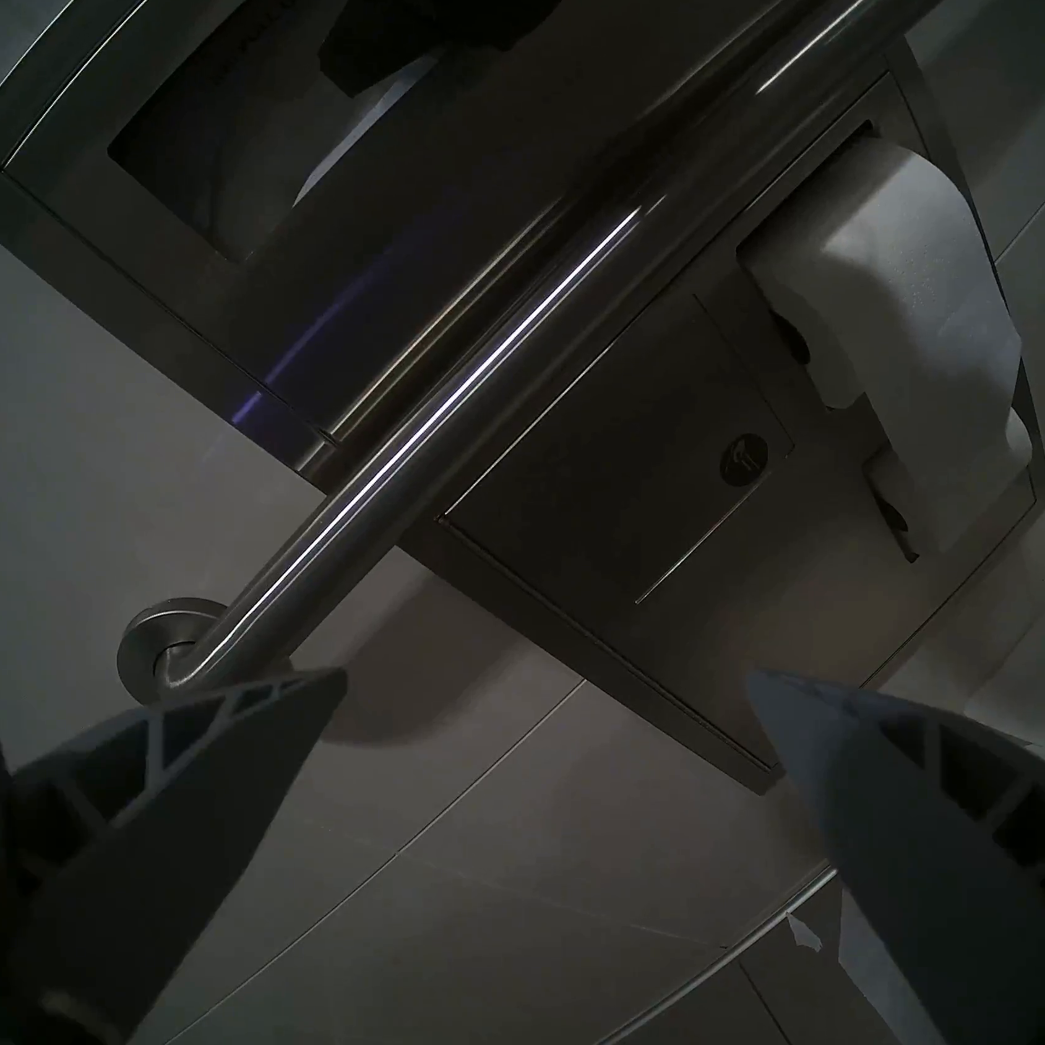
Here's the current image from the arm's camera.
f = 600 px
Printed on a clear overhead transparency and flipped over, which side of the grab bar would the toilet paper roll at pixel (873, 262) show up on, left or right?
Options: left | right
left
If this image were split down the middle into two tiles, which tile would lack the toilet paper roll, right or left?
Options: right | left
left
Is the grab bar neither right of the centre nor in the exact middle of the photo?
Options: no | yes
yes
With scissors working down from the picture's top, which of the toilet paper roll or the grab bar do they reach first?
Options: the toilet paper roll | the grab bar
the toilet paper roll
